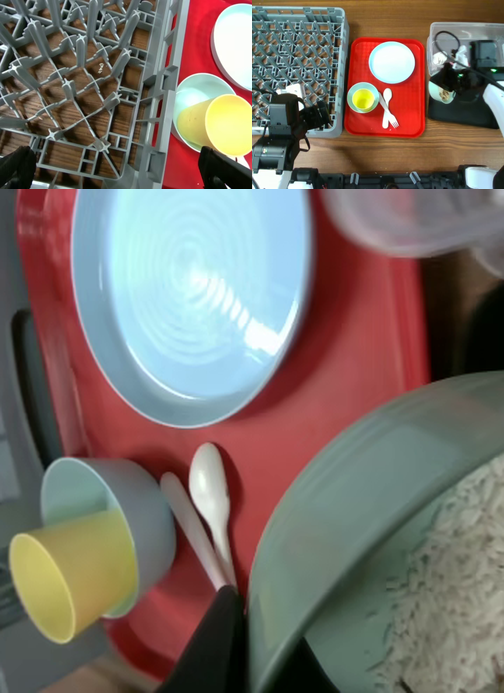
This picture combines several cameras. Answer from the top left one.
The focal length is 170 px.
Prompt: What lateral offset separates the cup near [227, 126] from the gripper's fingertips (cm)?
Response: 15.2 centimetres to the right

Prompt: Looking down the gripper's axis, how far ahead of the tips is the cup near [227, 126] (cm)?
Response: about 12.1 centimetres

